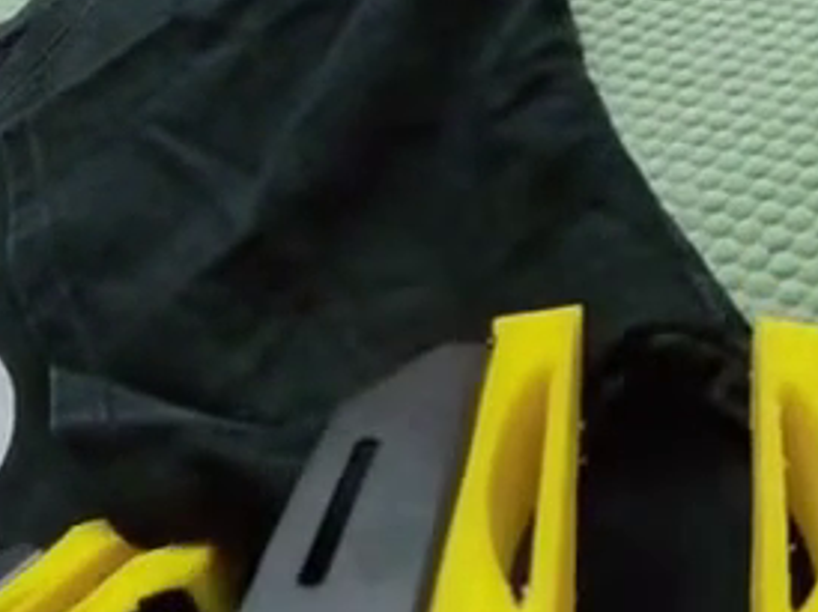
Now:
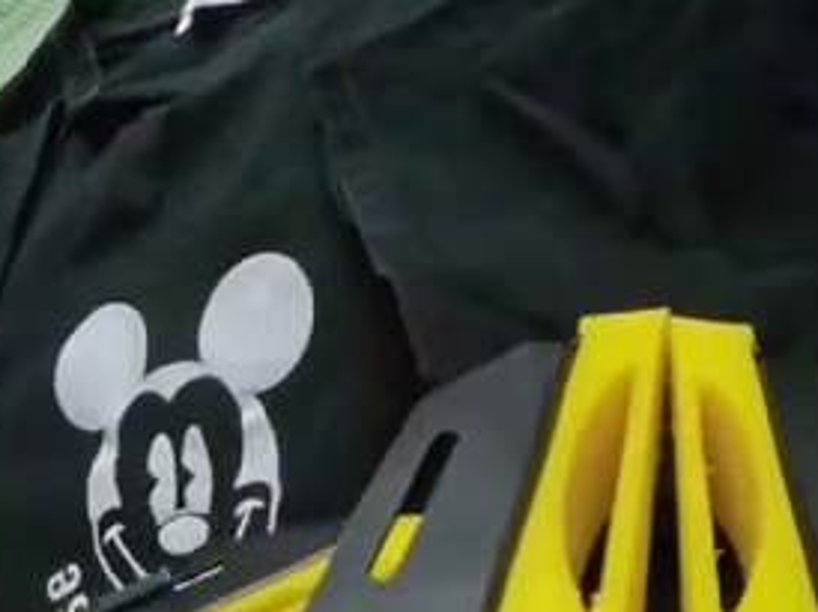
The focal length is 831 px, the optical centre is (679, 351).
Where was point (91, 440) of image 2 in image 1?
out of view
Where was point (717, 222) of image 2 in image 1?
[373, 265]
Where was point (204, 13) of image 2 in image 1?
out of view
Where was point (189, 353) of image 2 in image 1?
out of view
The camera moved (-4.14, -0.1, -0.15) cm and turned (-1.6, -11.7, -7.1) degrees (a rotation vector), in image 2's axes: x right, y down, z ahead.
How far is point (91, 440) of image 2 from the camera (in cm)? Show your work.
Same point in image 1: out of view, so can't triangulate
Depth by eye ≈ 23.8 cm
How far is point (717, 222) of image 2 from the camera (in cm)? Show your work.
Same point in image 1: (373, 265)
Lens distortion: too large to triangulate
Depth by eye ≈ 21.3 cm
